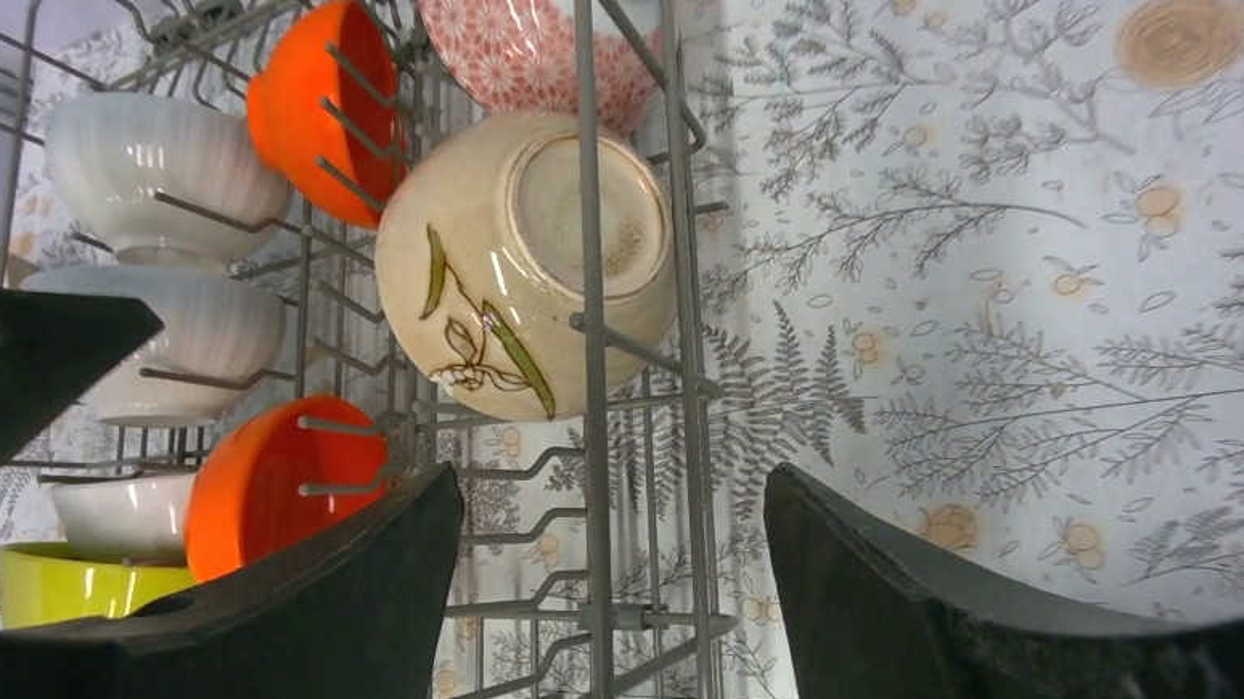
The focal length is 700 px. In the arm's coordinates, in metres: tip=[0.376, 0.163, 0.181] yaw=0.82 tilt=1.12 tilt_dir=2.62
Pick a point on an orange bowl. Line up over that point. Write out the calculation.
Orange bowl: at (302, 79)
Where the gripper would land: (787, 504)
Gap right in the image ≈ -0.180 m
Gap up in the image ≈ 0.188 m
Image right, in the arm's axes = (cos(yaw), sin(yaw)) = (cos(0.82), sin(0.82)) = (0.682, 0.731)
Image up, in the arm's axes = (-sin(yaw), cos(yaw)) = (-0.731, 0.682)
Move = gap right * image right + gap up * image up = -0.180 * (0.682, 0.731) + 0.188 * (-0.731, 0.682) = (-0.260, -0.003) m
Goal = tip + move = (0.376, 0.163) + (-0.260, -0.003) = (0.116, 0.160) m
Length of the move = sqrt((-0.260)^2 + (-0.003)^2) = 0.260 m
Lined up to begin with (within 0.02 m)? 0.260 >= 0.02, so no
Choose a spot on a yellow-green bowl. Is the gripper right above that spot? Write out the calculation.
Yellow-green bowl: at (55, 587)
Where the gripper would land: (787, 504)
Gap right in the image ≈ -0.290 m
Gap up in the image ≈ -0.034 m
Image right, in the arm's axes = (cos(yaw), sin(yaw)) = (cos(0.82), sin(0.82)) = (0.682, 0.731)
Image up, in the arm's axes = (-sin(yaw), cos(yaw)) = (-0.731, 0.682)
Move = gap right * image right + gap up * image up = -0.290 * (0.682, 0.731) + (-0.034) * (-0.731, 0.682) = (-0.173, -0.235) m
Goal = tip + move = (0.376, 0.163) + (-0.173, -0.235) = (0.203, -0.072) m
Length of the move = sqrt((-0.173)^2 + (-0.235)^2) = 0.292 m
Lined up (within 0.02 m)? 0.292 >= 0.02, so no
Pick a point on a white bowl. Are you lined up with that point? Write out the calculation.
White bowl: at (222, 314)
Where the gripper would land: (787, 504)
Gap right in the image ≈ -0.245 m
Gap up in the image ≈ 0.093 m
Image right, in the arm's axes = (cos(yaw), sin(yaw)) = (cos(0.82), sin(0.82)) = (0.682, 0.731)
Image up, in the arm's axes = (-sin(yaw), cos(yaw)) = (-0.731, 0.682)
Move = gap right * image right + gap up * image up = -0.245 * (0.682, 0.731) + 0.093 * (-0.731, 0.682) = (-0.235, -0.116) m
Goal = tip + move = (0.376, 0.163) + (-0.235, -0.116) = (0.141, 0.047) m
Length of the move = sqrt((-0.235)^2 + (-0.116)^2) = 0.262 m
Lined up (within 0.02 m)? 0.262 >= 0.02, so no
